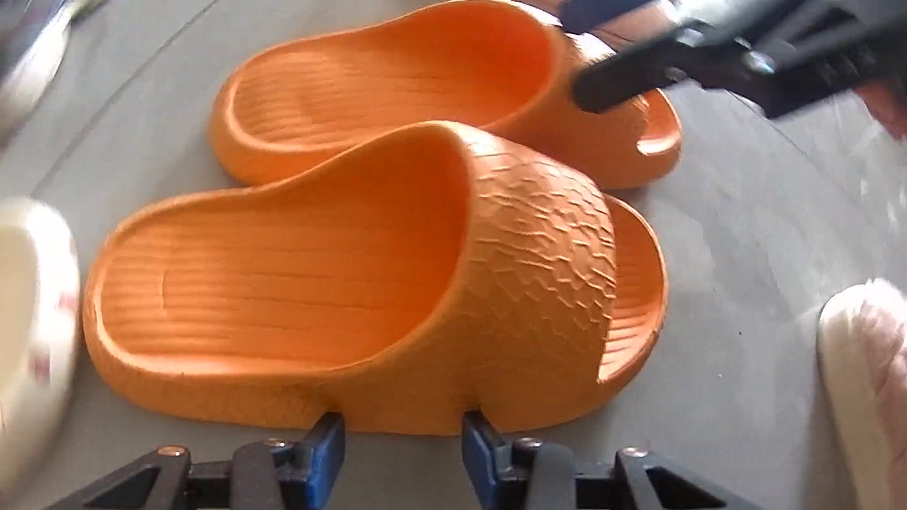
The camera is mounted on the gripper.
Can you estimate how wide the orange slipper near 466,293 actually is? [centimeters]
8.7 cm.
